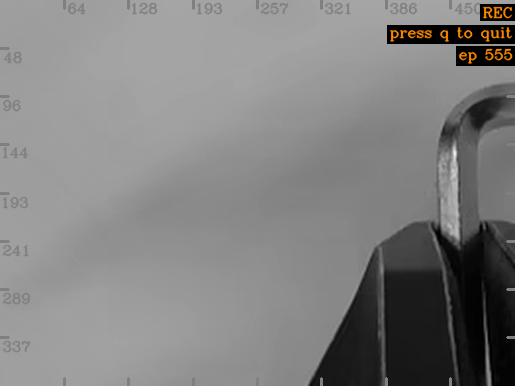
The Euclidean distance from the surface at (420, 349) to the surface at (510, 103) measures 4 cm.
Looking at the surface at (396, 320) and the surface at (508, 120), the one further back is the surface at (508, 120).
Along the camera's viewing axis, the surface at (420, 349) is 7 cm out.
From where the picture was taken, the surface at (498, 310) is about 8 cm away.
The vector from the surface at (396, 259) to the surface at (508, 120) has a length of 3 cm.
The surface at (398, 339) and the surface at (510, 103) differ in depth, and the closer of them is the surface at (398, 339).
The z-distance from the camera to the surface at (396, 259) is 8 cm.
